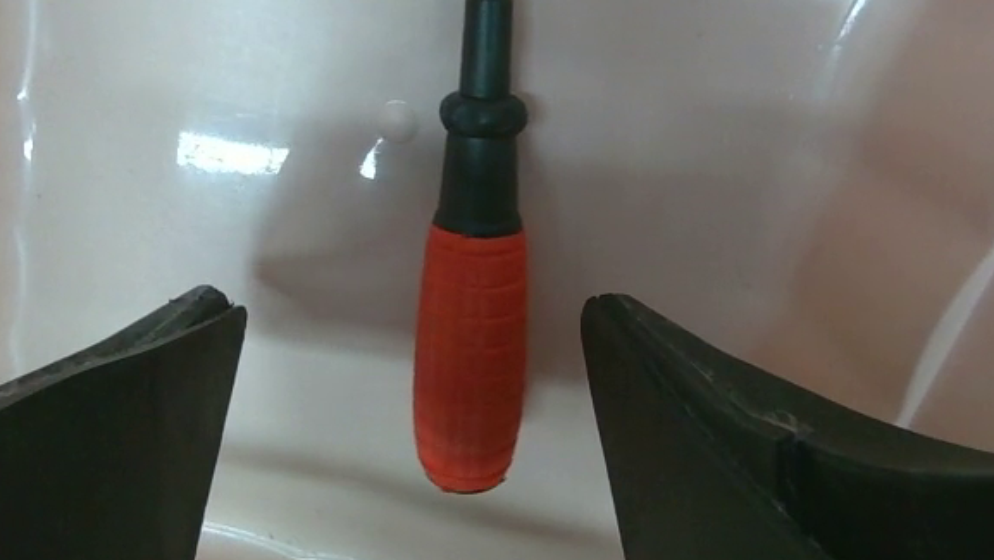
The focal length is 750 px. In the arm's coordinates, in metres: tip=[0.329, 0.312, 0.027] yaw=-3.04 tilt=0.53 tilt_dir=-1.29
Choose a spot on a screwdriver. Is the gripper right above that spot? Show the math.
Screwdriver: pixel (476, 288)
Spot straight below the gripper: (412, 283)
Offset right in the image ~ 0.013 m
Offset up in the image ~ 0.008 m
Image right, in the arm's axes = (cos(yaw), sin(yaw)) = (cos(-3.04), sin(-3.04)) = (-0.995, -0.101)
Image up, in the arm's axes = (-sin(yaw), cos(yaw)) = (0.101, -0.995)
Move = offset right * image right + offset up * image up = 0.013 * (-0.995, -0.101) + 0.008 * (0.101, -0.995) = (-0.012, -0.009) m
Target = tip + move = (0.329, 0.312) + (-0.012, -0.009) = (0.317, 0.303) m
Length of the move = sqrt((-0.012)**2 + (-0.009)**2) = 0.015 m
Lined up (within 0.02 m)? 0.015 < 0.02, so yes
